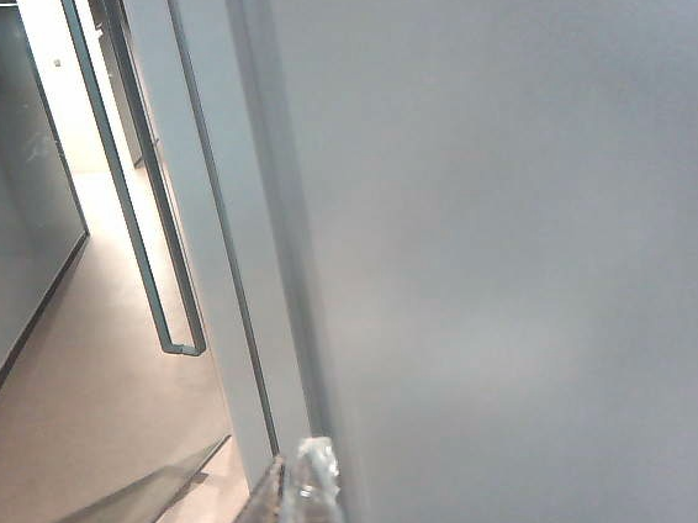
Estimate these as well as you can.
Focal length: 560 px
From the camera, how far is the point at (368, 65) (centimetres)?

22.9

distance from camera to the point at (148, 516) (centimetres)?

158.3

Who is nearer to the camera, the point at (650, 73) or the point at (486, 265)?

point at (650, 73)

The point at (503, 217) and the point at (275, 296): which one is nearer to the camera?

point at (503, 217)

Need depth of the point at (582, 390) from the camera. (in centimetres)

25.0

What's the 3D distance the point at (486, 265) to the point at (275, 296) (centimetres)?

10.7

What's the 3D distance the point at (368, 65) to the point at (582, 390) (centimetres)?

16.8

